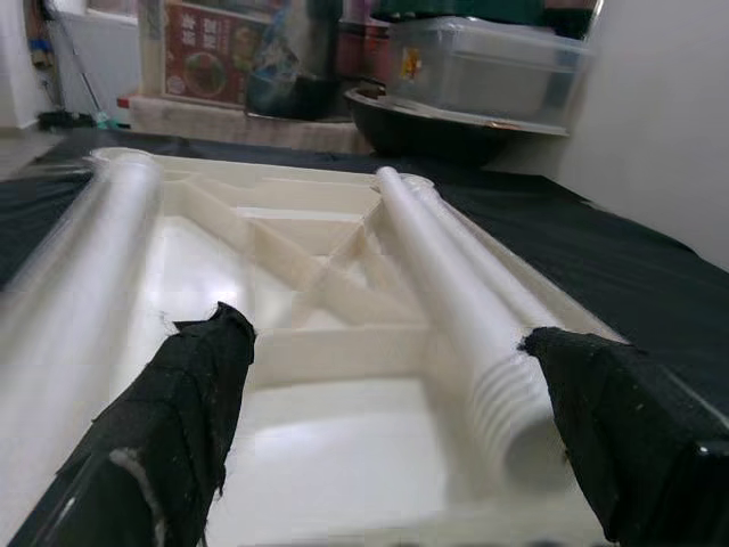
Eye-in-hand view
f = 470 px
From the look of it, the surface at [155, 424] is 0.061 m from the camera.
From the look of it, the surface at [164, 94] is 1.033 m from the camera.
From the look of it, the surface at [275, 99] is 1.051 m from the camera.
From the look of it, the surface at [221, 411] is 0.081 m from the camera.
From the look of it, the surface at [644, 450] is 0.067 m from the camera.
